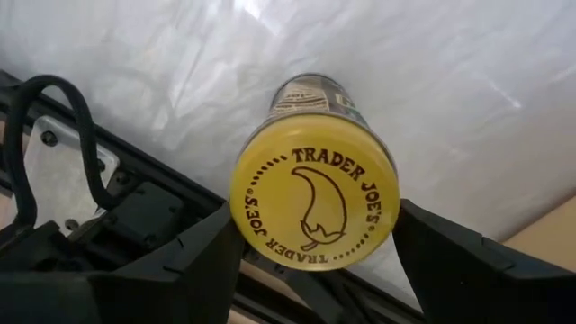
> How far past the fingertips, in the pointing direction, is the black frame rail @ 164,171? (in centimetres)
8.5 centimetres
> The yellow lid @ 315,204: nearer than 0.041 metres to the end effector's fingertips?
yep
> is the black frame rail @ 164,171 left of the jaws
yep
